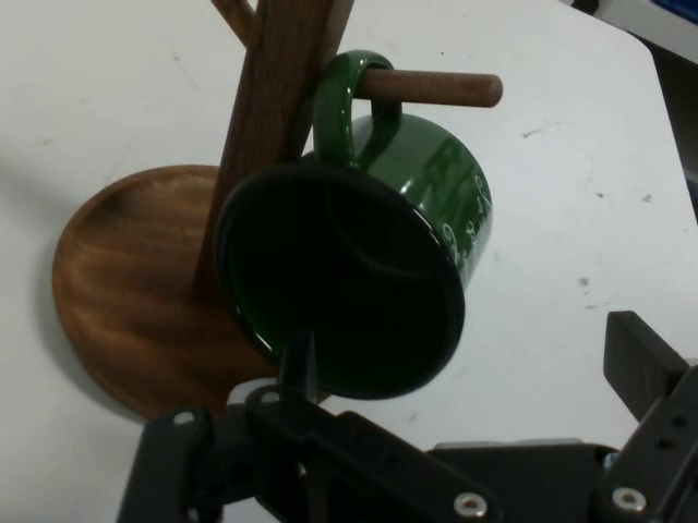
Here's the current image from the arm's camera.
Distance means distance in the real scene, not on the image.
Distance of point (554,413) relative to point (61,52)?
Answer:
Approx. 33.2 centimeters.
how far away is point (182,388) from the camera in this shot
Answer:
Approx. 25.1 centimeters.
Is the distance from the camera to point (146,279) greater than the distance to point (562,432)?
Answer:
Nope.
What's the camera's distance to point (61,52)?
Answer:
Approx. 37.2 centimeters.
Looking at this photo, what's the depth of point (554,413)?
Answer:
Approx. 34.4 centimeters.
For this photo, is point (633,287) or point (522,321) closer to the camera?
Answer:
Point (522,321).
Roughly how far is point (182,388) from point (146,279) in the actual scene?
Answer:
Approx. 5.1 centimeters.
